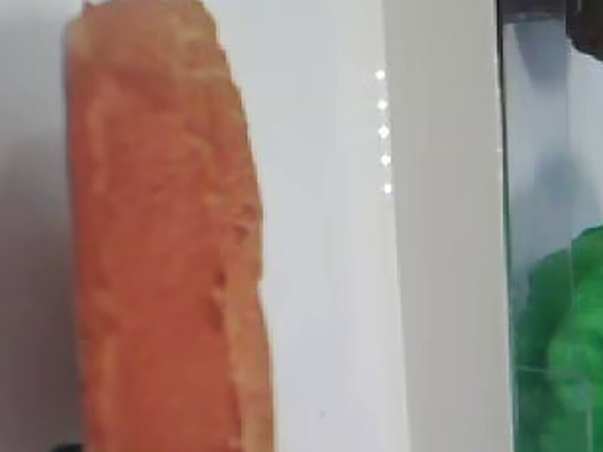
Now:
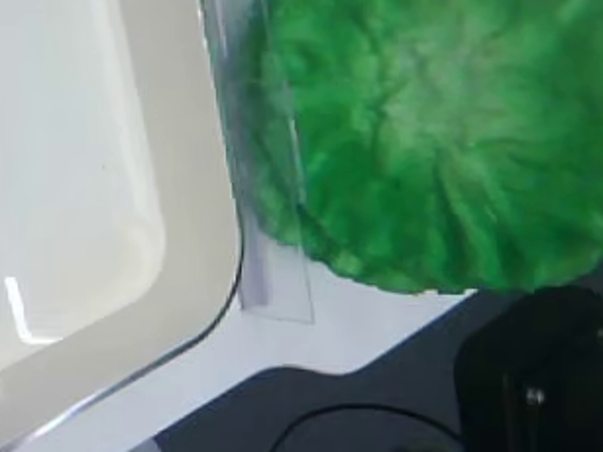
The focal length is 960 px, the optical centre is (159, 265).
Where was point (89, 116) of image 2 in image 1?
[353, 401]
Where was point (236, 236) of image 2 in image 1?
out of view
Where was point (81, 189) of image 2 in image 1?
out of view
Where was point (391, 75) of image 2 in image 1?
out of view
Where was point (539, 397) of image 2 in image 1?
out of view
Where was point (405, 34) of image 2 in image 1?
out of view
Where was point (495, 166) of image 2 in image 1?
out of view
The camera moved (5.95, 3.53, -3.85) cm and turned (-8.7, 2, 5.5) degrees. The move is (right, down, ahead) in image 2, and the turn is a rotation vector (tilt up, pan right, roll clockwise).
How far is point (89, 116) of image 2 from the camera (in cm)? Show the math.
Same point in image 1: (353, 401)
Lens distortion: small
With the camera's turn undone = (353, 401) rotated by (8.7, -2, -5.5) degrees = (322, 237)
Shift in x = 322 - 89 = 233 px
Pixels from centre = 322 - 159 = 163 px
Depth = (focal length * move right - pixels from centre * move ahead) / shift = (960 * 5.95 - 163 * (-3.85)) / 233 = (5712 - (-627.55)) / 233 = 6339.55 / 233 = 27.2 cm
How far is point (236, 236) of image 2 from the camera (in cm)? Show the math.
Same point in image 1: out of view, so can't triangulate
Estimated depth ~ 28.5 cm
